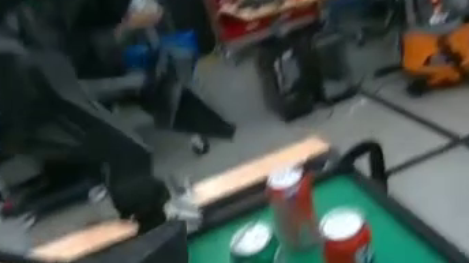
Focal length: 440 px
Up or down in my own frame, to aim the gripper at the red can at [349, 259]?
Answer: down
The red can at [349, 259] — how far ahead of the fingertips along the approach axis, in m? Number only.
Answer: 0.35
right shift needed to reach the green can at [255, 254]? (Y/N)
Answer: N
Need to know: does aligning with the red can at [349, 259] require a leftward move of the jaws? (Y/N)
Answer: N
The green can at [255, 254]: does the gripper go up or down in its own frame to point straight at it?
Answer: down
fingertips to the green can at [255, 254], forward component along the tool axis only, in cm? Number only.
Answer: 36
